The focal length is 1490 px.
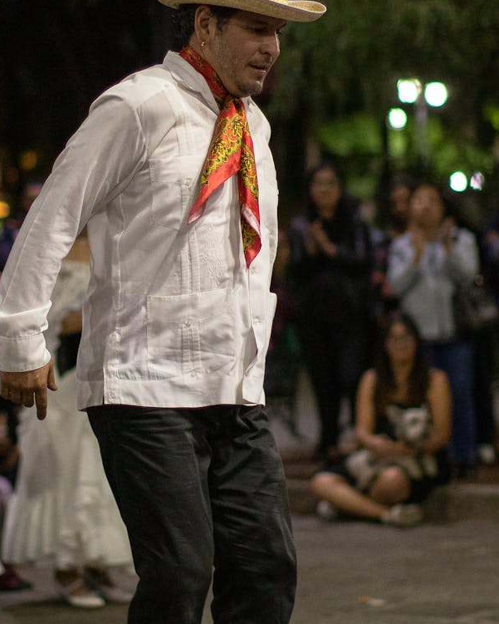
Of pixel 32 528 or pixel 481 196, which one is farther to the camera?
pixel 481 196

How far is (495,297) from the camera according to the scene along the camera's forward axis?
34.9 ft

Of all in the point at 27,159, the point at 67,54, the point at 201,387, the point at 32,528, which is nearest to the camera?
the point at 201,387

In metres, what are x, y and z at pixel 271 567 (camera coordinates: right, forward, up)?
(0.06, 3.89, -0.66)

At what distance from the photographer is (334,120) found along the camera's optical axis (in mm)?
28530

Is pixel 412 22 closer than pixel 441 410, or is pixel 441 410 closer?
pixel 441 410

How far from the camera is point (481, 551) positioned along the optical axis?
819 centimetres

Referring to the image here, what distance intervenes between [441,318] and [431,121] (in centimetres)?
1592

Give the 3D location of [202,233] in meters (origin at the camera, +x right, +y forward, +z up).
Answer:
(-0.12, 3.88, 0.21)

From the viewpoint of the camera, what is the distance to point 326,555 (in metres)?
8.22

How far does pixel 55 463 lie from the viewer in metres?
7.14

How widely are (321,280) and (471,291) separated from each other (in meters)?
1.07

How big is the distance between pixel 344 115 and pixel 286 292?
16537mm

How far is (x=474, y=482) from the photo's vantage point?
9.85 m

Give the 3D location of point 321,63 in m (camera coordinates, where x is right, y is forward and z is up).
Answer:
(0.65, 13.35, 2.23)

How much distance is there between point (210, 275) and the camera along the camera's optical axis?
12.7 feet

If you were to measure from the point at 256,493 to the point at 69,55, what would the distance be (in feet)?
66.7

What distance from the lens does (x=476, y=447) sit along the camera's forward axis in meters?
10.4

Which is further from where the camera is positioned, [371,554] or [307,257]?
[307,257]

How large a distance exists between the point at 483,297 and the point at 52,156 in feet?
60.1

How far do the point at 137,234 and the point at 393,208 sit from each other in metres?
7.40

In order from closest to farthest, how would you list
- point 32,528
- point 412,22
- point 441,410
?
point 32,528
point 441,410
point 412,22

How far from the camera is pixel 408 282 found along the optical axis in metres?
10.3
